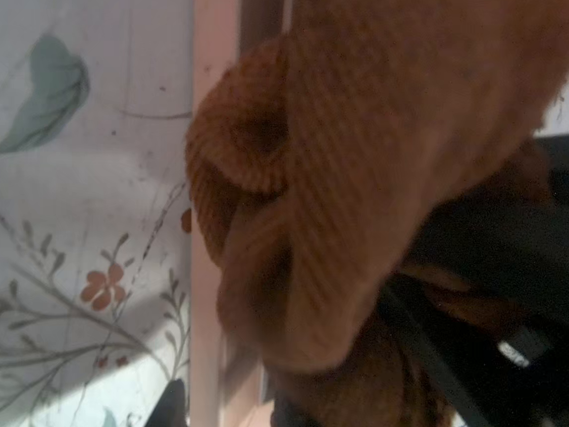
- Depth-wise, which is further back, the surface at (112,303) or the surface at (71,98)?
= surface at (112,303)
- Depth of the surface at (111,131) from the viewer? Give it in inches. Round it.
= 3
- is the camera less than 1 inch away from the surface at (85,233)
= no
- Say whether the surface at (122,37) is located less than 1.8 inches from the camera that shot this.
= no
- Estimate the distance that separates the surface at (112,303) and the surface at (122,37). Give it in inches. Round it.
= 3
